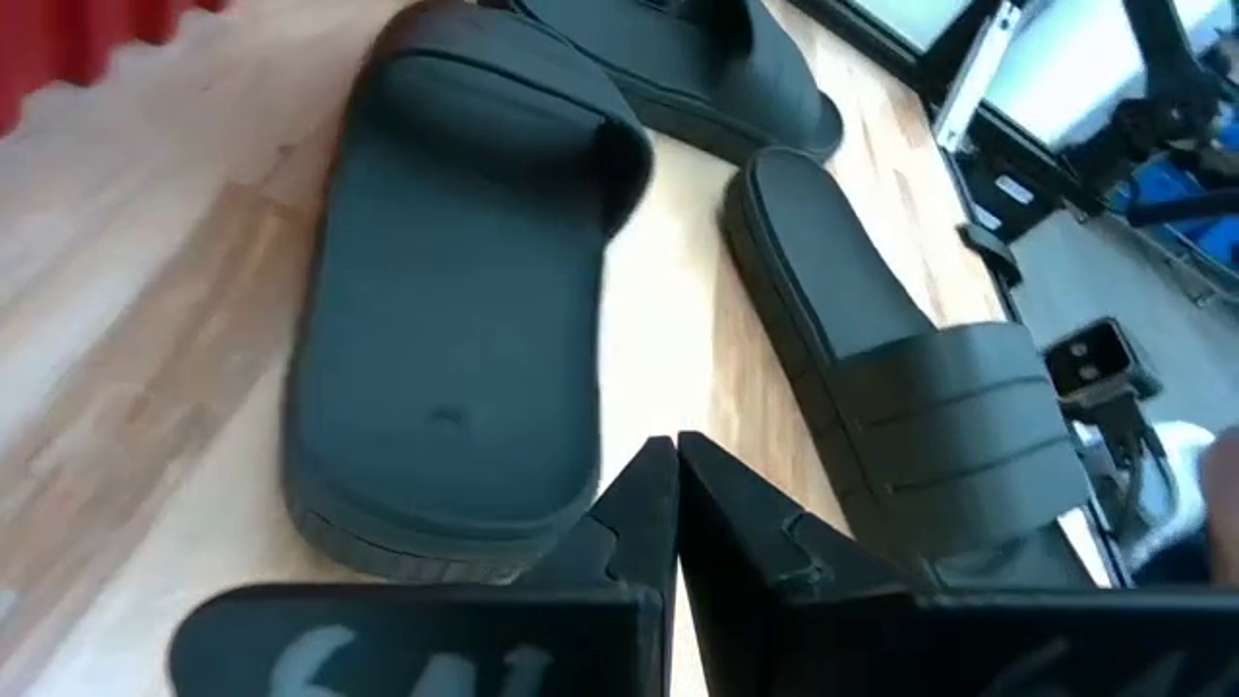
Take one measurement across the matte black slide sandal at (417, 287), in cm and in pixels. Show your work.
Real span: about 8.0 cm
Opposite edges: (315, 270), (597, 319)
Apparent span = sqrt((597 - 315)^2 + (319 - 270)^2) = 286 px
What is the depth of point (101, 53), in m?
0.190
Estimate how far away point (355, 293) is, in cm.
16.1
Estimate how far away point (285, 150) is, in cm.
21.3
